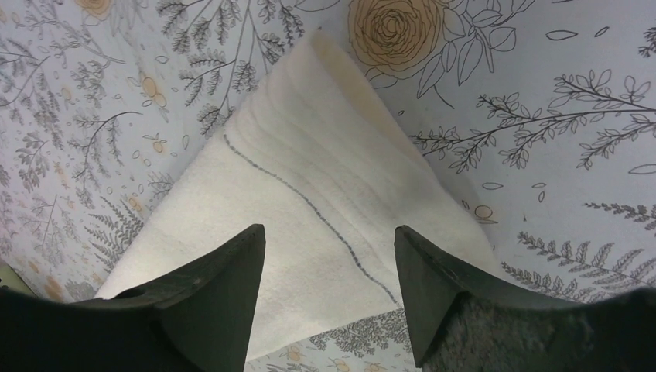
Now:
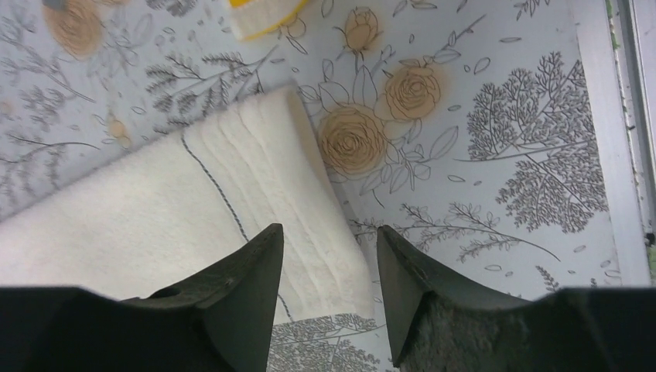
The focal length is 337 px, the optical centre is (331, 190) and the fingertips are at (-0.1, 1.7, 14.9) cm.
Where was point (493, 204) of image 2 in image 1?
[634, 62]
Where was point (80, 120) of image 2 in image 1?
[120, 87]
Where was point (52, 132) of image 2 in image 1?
[104, 107]
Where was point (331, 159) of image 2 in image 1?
[371, 56]
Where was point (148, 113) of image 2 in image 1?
[171, 60]
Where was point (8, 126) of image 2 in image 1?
[72, 111]
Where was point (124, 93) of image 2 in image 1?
[145, 44]
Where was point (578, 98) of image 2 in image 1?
out of view
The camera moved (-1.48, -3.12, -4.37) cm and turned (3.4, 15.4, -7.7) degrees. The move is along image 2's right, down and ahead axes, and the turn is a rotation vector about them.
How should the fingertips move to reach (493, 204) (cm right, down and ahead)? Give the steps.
Same point in image 1: (634, 62)
Lens distortion: small
With the camera's turn undone = (634, 62) rotated by (-3.4, -15.4, 7.7) degrees = (506, 132)
Parallax in y = 132 − 204 = -72 px
Pixels from centre = 132 − 190 = -58 px
Depth = (focal length × move down − pixels from centre × move ahead) / parallax = (337 × (-3.12) − (-58) × (-4.37)) / (-72) = (-1051.44 − 253.46) / (-72) = -1304.9 / (-72) = 18.1 cm
Right of the camera = (x − centre x) × depth / focal length = (493 − 331) × 18.1 / 337 = 8.7 cm
Down from the camera = (y − centre y) × depth / focal length = (204 − 190) × 18.1 / 337 = 0.8 cm
Offset = (right, down, depth) − fingertips = (8.7, 0.8, 18.1) − (-0.1, 1.7, 14.9) = (8.8, -0.9, 3.2) cm
Between the fingers? no
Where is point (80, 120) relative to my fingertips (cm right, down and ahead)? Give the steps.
Same point in image 1: (120, 87)
Lens distortion: small
With the camera's turn undone = (120, 87) rotated by (-3.4, -15.4, 7.7) degrees = (-8, 47)
Parallax in x = -8 − 80 = -88 px
Pixels from centre = -8 − 331 = -339 px
Depth = (focal length × move right − pixels from centre × move ahead) / parallax = (337 × (-1.48) − (-339) × (-4.37)) / (-88) = (-498.76 − 1481.43) / (-88) = -1980.19 / (-88) = 22.5 cm
Right of the camera ≈ -17.0 cm
Down from the camera ≈ -4.7 cm
Offset = (right, down, depth) − fingertips = (-17.0, -4.7, 22.5) − (-0.1, 1.7, 14.9) = (-16.9, -6.4, 7.6) cm
Between the fingers? no
